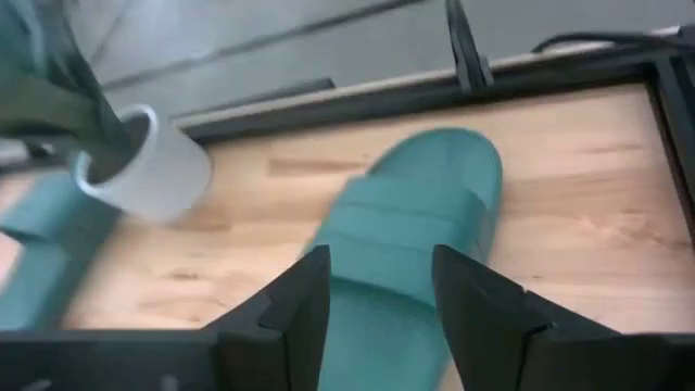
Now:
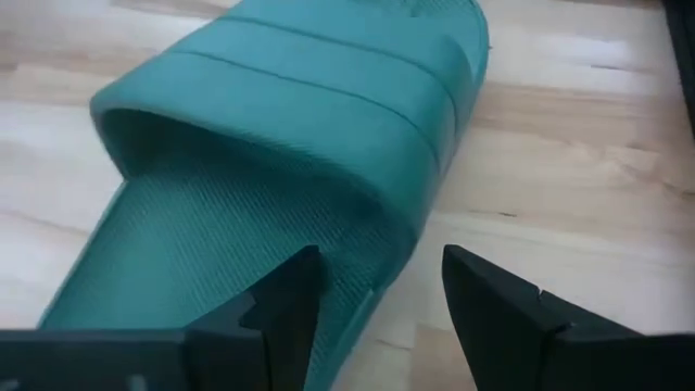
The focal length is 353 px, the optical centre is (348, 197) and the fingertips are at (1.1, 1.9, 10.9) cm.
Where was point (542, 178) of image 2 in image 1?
[557, 247]
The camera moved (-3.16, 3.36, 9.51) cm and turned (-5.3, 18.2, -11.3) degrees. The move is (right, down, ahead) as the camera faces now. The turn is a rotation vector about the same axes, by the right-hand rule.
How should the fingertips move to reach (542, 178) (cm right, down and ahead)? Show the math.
In image 1: (557, 247)
Lens distortion: small
With the camera's turn undone = (557, 247) rotated by (5.3, -18.2, 11.3) degrees = (416, 235)
Shift in x = 416 - 542 = -126 px
Pixels from centre = 416 - 348 = 68 px
Depth = (focal length * move right - pixels from centre * move ahead) / shift = (353 * (-3.16) - 68 * 9.51) / (-126) = (-1115.48 - 646.68) / (-126) = -1762.16 / (-126) = 14.0 cm
Right of the camera = (x - centre x) * depth / focal length = (542 - 348) * 14.0 / 353 = 7.7 cm
Down from the camera = (y - centre y) * depth / focal length = (178 - 197) * 14.0 / 353 = -0.8 cm
From the fingertips = (right, down, depth) - fingertips = (7.7, -0.8, 14.0) - (1.1, 1.9, 10.9) = (6.6, -2.7, 3.1) cm
If I closed now, would that point be between the fingertips? no
